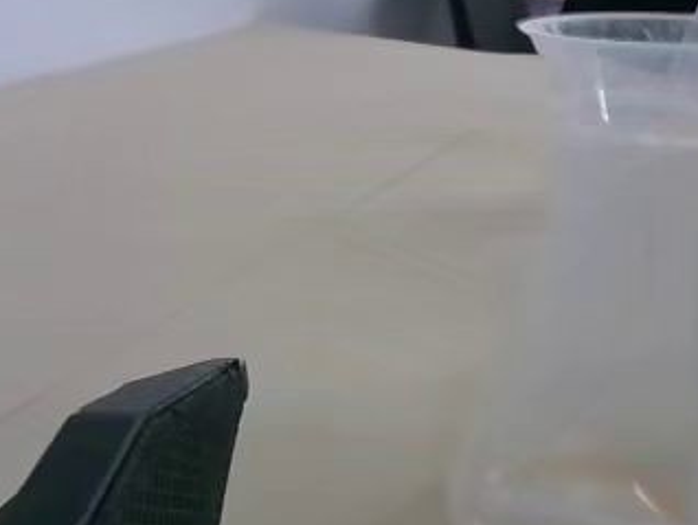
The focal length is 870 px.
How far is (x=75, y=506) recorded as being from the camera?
0.219 feet

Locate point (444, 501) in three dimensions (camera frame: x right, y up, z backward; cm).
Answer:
(2.7, -6.9, -24.3)

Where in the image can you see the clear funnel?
[657,51]

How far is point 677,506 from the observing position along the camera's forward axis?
0.230m

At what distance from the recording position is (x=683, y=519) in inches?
8.92

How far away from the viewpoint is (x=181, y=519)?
82 mm

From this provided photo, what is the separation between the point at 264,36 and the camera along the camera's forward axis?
934 mm

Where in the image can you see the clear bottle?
(602, 468)

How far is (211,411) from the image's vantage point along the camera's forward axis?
9.4 centimetres

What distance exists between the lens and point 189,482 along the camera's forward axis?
3.34 inches

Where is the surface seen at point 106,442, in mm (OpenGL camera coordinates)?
(-20, -15, -74)

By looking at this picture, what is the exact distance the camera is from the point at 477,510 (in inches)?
9.32
